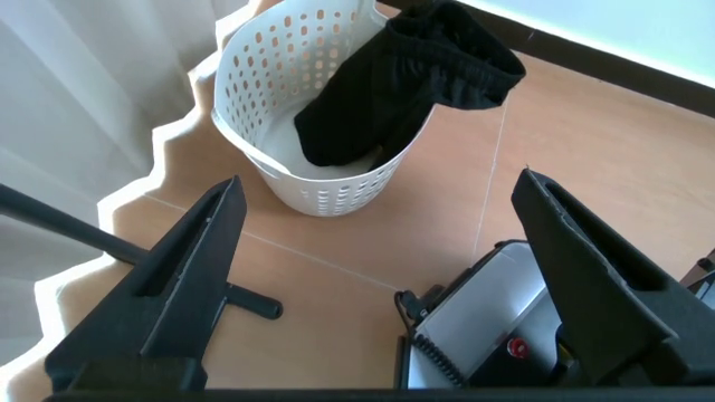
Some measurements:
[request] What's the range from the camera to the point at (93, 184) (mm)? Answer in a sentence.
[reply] The camera sees the point at (93, 184) at a depth of 728 mm.
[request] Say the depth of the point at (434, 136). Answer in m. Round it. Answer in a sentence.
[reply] In camera coordinates, the point at (434, 136) has a depth of 0.98 m.
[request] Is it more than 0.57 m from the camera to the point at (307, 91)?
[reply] yes
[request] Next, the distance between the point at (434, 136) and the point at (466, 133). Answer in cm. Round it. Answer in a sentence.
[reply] Taking depth into account, the point at (434, 136) and the point at (466, 133) are 9 cm apart.
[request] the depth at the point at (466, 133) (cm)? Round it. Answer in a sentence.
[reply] The camera is separated from the point at (466, 133) by 99 cm.
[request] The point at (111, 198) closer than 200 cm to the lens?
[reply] yes
